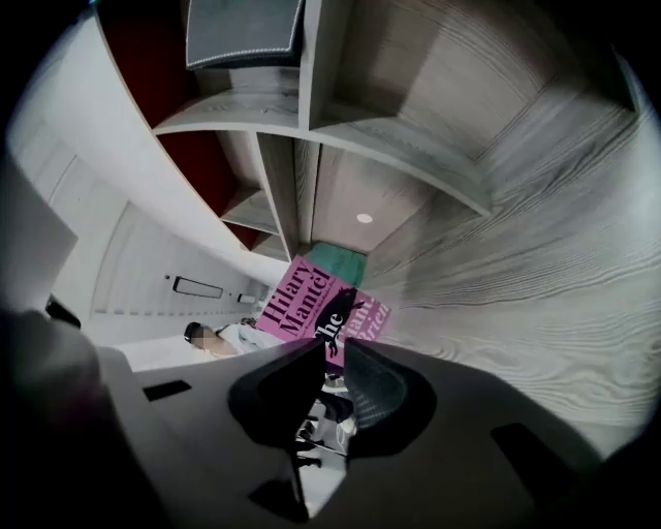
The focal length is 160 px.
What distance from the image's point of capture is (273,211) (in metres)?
0.308

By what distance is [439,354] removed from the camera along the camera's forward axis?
0.194 metres

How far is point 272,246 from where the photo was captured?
2.343 feet

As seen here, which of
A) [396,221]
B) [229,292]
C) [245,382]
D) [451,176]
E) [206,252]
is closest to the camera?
[245,382]

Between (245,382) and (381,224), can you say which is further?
(381,224)

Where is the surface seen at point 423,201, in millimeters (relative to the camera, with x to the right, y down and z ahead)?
(218, -152, 343)

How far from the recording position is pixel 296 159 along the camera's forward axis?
0.296 metres

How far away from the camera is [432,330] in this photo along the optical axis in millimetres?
228

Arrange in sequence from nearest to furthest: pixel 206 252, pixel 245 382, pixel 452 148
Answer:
pixel 245 382 → pixel 452 148 → pixel 206 252

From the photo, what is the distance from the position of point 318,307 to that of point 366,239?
1.261 feet

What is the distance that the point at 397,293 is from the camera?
38.1cm

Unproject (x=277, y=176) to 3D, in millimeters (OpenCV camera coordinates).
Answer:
(-106, -158, 253)

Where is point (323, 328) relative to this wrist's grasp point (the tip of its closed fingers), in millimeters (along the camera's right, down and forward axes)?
(-17, 78, 194)

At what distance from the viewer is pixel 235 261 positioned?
6.701 feet

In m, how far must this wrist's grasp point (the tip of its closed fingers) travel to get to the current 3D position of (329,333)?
0.215

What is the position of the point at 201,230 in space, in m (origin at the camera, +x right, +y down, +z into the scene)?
(-1.082, -0.260, 1.023)

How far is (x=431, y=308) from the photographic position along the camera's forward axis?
248 mm

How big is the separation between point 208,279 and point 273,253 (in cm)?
264.7

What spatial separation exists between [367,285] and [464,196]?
49.2cm

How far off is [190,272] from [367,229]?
8.982ft

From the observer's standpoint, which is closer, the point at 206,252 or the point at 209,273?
the point at 206,252

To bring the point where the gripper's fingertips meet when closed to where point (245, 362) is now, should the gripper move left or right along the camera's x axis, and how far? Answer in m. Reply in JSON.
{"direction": "left", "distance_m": 0.036}

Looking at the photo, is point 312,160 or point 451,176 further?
point 312,160

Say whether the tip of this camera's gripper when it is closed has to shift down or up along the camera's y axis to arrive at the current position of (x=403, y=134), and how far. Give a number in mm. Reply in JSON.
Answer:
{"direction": "up", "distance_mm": 224}

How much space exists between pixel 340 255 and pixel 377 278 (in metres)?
0.243

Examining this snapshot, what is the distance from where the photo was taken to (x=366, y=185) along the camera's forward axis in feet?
1.149

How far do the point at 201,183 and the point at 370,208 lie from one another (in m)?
0.445
